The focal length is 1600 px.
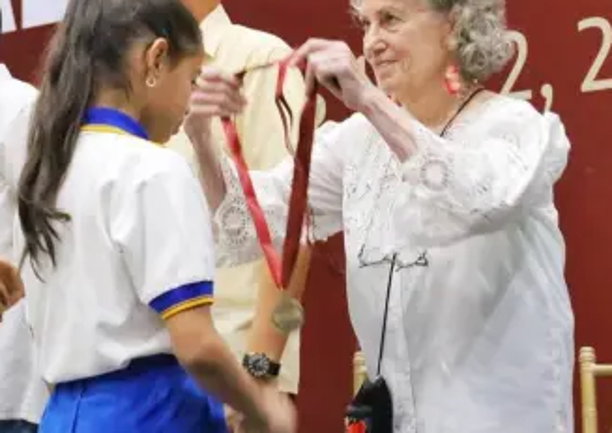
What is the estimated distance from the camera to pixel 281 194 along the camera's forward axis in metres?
2.90

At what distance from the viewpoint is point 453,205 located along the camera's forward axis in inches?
97.5

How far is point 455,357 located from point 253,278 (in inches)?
26.4

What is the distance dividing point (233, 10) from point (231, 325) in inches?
68.6

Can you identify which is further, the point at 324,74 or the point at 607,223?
the point at 607,223

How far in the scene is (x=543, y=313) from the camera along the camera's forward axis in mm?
2613

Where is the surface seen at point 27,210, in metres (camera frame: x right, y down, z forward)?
(-0.40, -0.01, 2.32)

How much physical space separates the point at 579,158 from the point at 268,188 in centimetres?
130

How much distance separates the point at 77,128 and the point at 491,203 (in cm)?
64

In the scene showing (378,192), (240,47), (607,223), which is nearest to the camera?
(378,192)

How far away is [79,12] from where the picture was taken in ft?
7.81

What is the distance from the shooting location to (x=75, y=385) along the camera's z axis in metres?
2.33

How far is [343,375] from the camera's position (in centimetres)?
441

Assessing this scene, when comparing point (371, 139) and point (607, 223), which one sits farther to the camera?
point (607, 223)

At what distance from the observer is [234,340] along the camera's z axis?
313 centimetres

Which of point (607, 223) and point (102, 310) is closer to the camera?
point (102, 310)

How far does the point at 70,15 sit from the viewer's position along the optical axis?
2.39 metres

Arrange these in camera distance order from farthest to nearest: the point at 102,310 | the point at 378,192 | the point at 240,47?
the point at 240,47 > the point at 378,192 > the point at 102,310

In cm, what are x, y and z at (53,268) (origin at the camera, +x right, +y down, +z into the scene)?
(-37, 8, 234)

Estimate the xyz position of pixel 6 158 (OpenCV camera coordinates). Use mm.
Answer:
(-635, -123, 3407)

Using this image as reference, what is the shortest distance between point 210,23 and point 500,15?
31.3 inches

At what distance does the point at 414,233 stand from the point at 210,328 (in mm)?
519

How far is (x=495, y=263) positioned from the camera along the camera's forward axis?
2.59m
